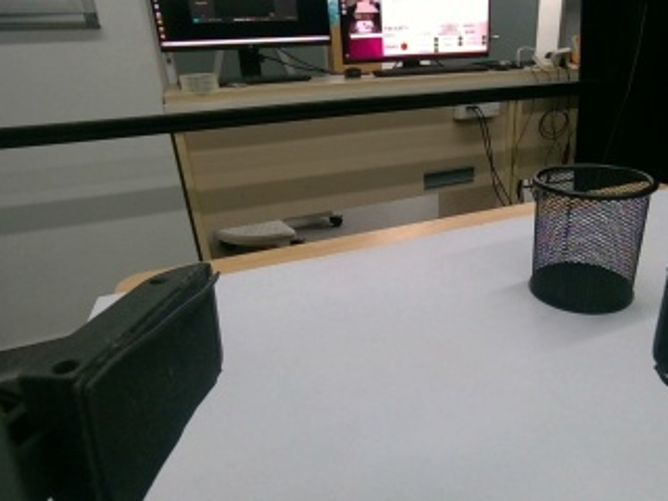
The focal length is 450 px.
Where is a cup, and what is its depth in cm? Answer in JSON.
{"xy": [589, 239], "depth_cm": 33.0}
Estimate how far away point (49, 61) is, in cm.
112.6
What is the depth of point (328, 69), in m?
1.845
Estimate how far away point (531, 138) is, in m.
1.744
